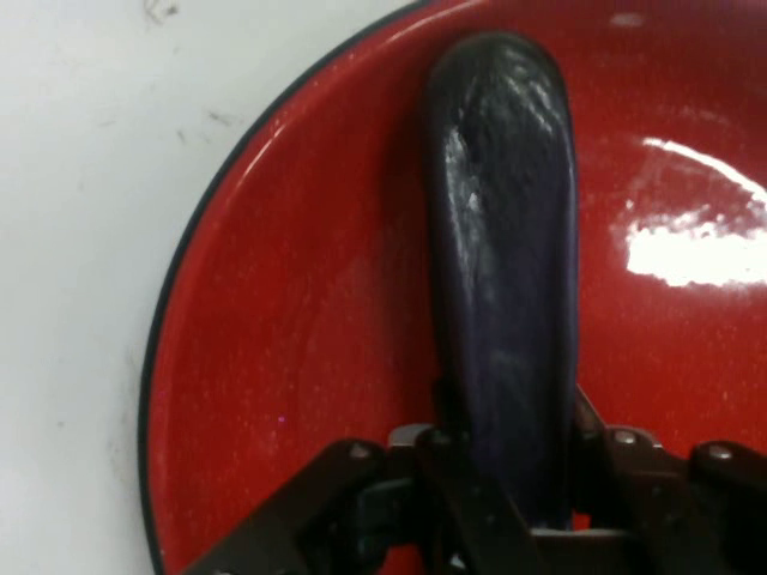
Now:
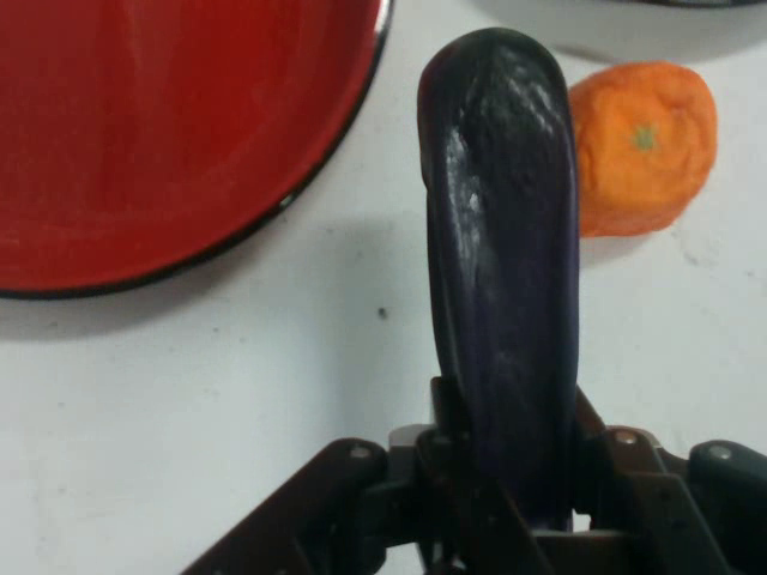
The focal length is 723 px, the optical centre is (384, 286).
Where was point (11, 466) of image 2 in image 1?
out of view
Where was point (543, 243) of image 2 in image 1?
moved
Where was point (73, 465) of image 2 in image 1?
out of view
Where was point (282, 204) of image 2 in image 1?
out of view
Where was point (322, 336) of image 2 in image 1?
out of view
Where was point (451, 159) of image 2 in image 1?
moved
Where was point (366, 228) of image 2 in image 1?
out of view
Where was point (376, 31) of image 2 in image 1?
out of view
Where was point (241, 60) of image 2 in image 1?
out of view
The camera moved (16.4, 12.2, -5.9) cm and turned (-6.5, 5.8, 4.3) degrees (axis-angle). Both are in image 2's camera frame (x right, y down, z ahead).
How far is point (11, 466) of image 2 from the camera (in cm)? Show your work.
In image 1: out of view, so can't triangulate
Depth ≈ 28.0 cm
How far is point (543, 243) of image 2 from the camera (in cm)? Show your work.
In image 1: it moved, so can't triangulate
Depth ≈ 14.6 cm
